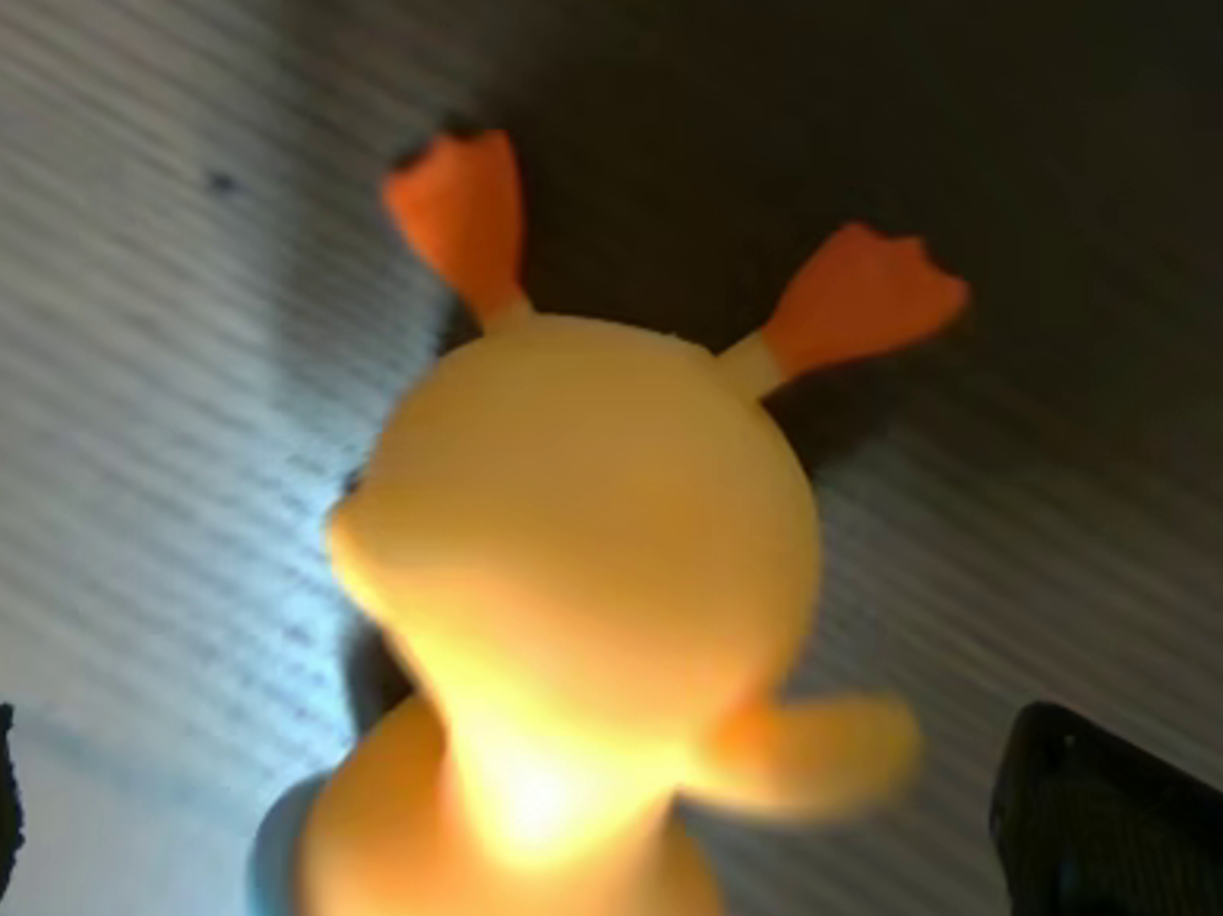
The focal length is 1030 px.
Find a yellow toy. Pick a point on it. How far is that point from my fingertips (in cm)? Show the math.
Where the fingertips would meet: at (480, 760), depth ≈ 9.5 cm
Yellow toy: at (579, 532), depth ≈ 9.0 cm
Forward = object depth - fingertip depth = 9.0 - 9.5 = -0.5 cm
Right of the fingertips ≈ 0.9 cm
Down from the fingertips ≈ -2.2 cm
Distance = √(forward² + right² + down²) = √((-0.5)² + 0.9² + (-2.2)²) = 2.4 cm
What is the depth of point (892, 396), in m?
0.128
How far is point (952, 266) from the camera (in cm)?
12.2
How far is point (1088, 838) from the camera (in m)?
0.075
